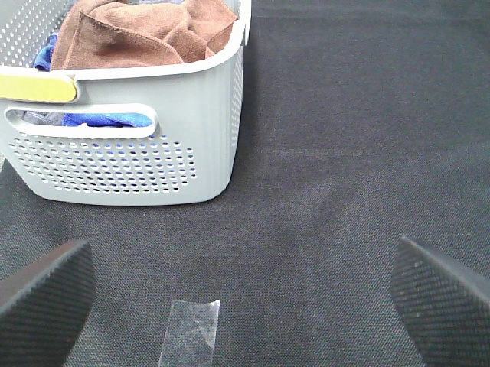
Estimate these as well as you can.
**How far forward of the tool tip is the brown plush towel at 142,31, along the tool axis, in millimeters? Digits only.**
406

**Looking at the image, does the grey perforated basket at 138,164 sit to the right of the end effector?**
No

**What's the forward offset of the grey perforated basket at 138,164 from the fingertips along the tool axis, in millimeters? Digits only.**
237

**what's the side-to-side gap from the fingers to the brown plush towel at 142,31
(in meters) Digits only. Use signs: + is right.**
-0.120

